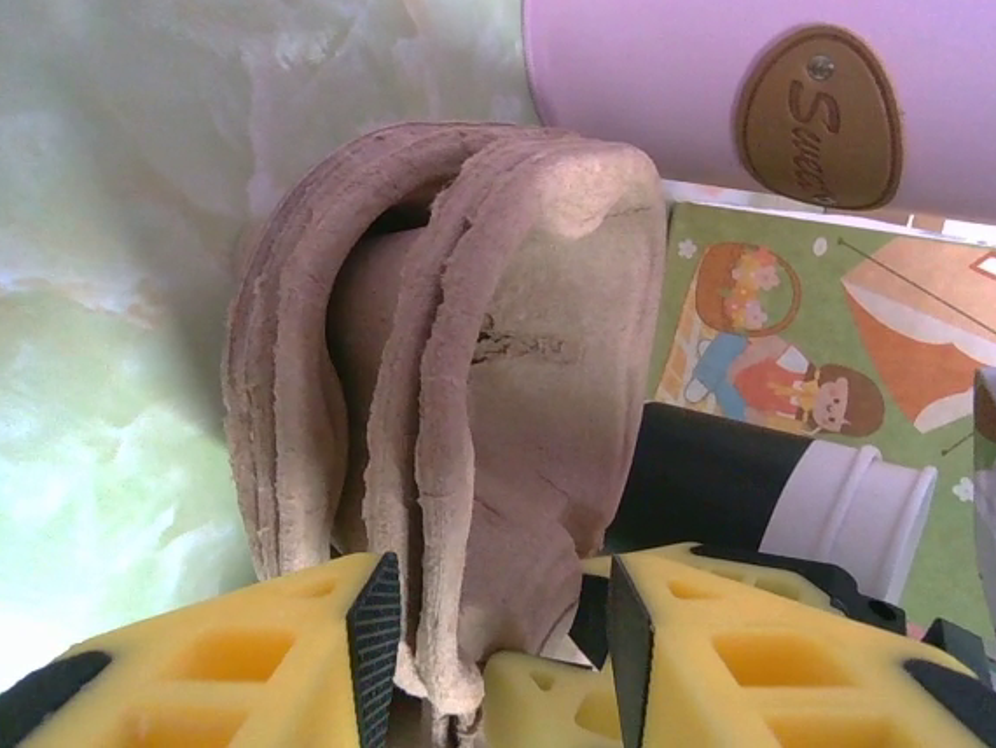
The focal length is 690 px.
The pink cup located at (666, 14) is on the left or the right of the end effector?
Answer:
For the pink cup located at (666, 14), it's right.
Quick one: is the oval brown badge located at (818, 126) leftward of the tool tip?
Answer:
no
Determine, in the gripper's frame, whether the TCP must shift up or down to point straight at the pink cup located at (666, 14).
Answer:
For pointing at the pink cup located at (666, 14), the required vertical shift in the tool frame is up.
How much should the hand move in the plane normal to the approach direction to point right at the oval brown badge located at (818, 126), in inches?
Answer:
The gripper should go 3.0in to the right and 1.4in up.
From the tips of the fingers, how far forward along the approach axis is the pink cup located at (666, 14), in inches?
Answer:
4.9in in the pointing direction.
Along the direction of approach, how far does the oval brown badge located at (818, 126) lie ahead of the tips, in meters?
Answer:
About 0.100m, forward only.
